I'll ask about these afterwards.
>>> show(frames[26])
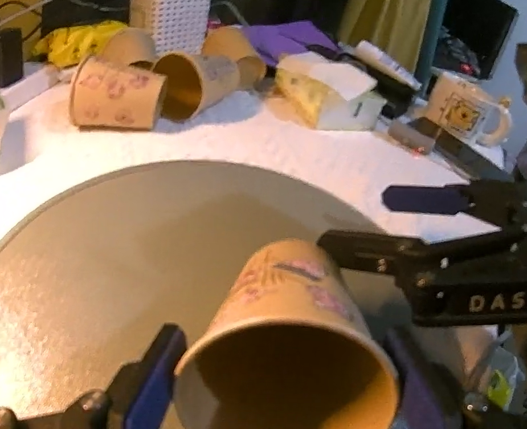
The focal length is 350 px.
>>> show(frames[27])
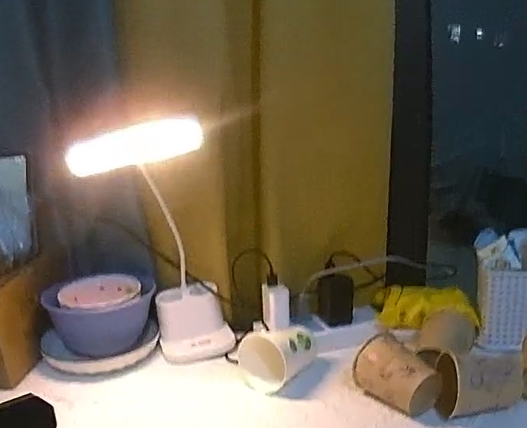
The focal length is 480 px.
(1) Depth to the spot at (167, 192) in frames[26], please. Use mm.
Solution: Along the camera's viewing axis, the spot at (167, 192) in frames[26] is 254 millimeters out.
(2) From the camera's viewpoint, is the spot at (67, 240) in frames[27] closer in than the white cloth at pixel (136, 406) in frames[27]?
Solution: No
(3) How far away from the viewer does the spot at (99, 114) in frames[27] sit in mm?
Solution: The spot at (99, 114) in frames[27] sits 636 millimeters from the camera.
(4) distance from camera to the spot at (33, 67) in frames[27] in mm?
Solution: The spot at (33, 67) in frames[27] sits 671 millimeters from the camera.
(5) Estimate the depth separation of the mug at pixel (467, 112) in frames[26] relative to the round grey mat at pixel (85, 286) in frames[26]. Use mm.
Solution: How much farther the mug at pixel (467, 112) in frames[26] is than the round grey mat at pixel (85, 286) in frames[26] from the camera: 246 millimeters.
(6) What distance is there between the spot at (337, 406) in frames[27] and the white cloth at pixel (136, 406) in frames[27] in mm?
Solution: The distance from the spot at (337, 406) in frames[27] to the white cloth at pixel (136, 406) in frames[27] is 232 millimeters.
